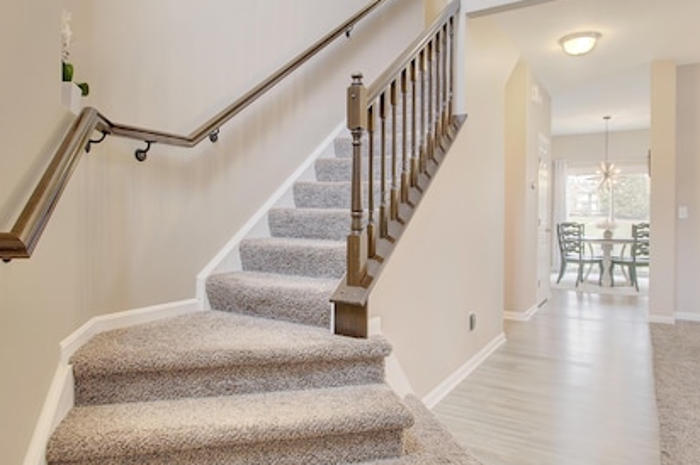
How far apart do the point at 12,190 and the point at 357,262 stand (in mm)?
1300

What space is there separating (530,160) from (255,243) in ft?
12.2

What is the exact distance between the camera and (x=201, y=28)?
2.44m

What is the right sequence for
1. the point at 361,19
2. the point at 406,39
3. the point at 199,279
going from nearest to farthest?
the point at 199,279 < the point at 361,19 < the point at 406,39

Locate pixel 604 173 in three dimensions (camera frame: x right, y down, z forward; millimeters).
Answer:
(4662, -1090, 8526)

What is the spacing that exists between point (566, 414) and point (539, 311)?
2.95 meters

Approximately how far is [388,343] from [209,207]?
49.3 inches

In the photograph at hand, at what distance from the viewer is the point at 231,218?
2.71m

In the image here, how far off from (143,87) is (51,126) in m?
0.74

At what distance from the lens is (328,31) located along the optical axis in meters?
3.39

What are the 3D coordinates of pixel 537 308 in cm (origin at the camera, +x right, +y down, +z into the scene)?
(222, 89, 553)

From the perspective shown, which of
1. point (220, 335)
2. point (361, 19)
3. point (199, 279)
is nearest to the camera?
point (220, 335)

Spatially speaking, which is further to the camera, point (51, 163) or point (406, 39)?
point (406, 39)

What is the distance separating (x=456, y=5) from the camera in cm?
315

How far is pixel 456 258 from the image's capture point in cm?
311

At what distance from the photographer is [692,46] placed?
4.39m

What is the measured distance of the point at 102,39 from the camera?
2.01 m

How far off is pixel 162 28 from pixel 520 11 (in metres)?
2.57

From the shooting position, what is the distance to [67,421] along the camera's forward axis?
157cm

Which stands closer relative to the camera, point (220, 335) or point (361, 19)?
point (220, 335)

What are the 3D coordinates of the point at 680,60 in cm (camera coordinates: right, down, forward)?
(344, -181, 481)

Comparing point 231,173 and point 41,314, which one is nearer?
point 41,314

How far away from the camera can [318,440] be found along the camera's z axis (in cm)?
168
